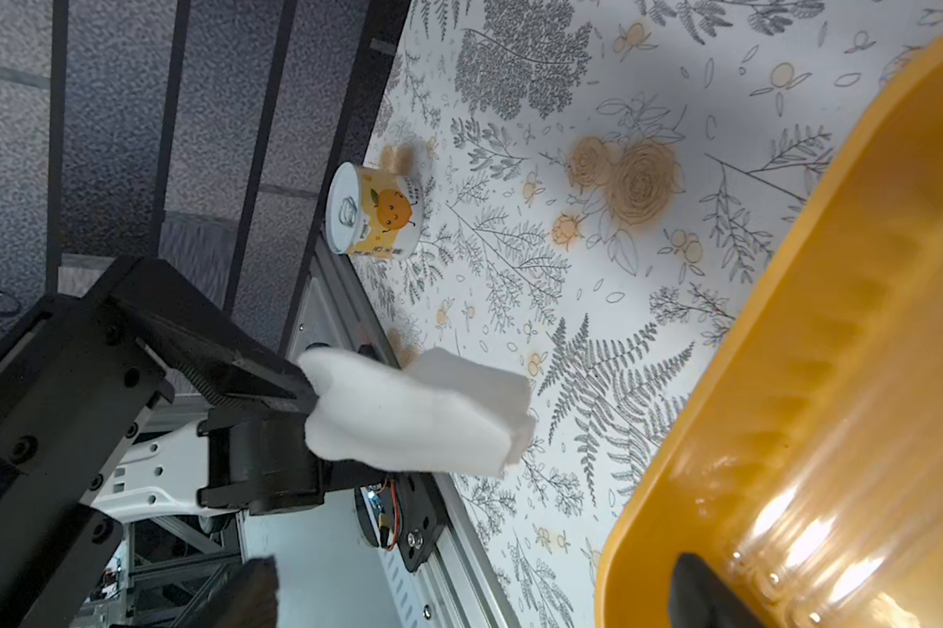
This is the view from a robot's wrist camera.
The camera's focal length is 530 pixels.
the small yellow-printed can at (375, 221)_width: 0.089 meters.
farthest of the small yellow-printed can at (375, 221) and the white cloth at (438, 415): The small yellow-printed can.
